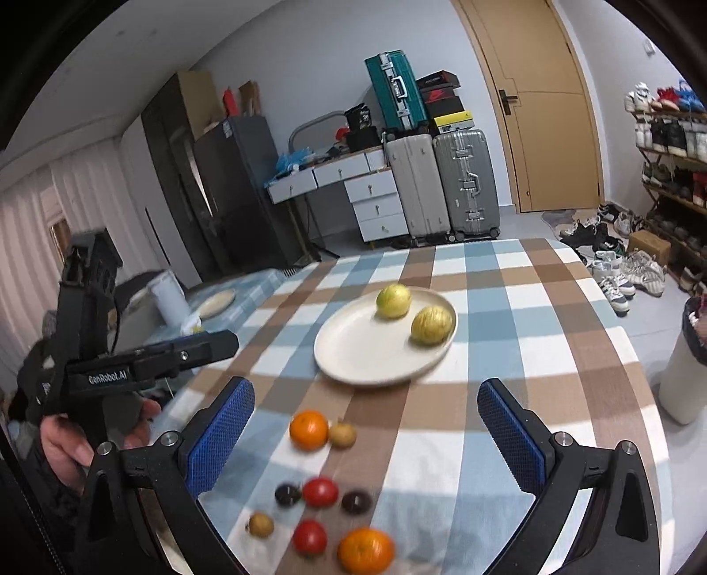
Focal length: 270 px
Mirror the photo across its vertical centre line. From the yellow fruit seen at (431,328), which way is the tomato seen at (320,492) now, right or left? Format: JSON

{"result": "right"}

Would the yellow fruit seen at (431,328) take up more of the picture if it were relocated to the tomato seen at (320,492)'s position? Format: JSON

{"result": "yes"}

If I want to set a napkin beside the yellow fruit seen at (431,328) on the side facing the tomato seen at (320,492), which side of the yellow fruit seen at (431,328) is that in the image, left or right? Format: JSON

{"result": "left"}

Treated as a south-up map, would the yellow fruit seen at (431,328) lie to the north of the tomato seen at (320,492)? Format: JSON

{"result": "no"}

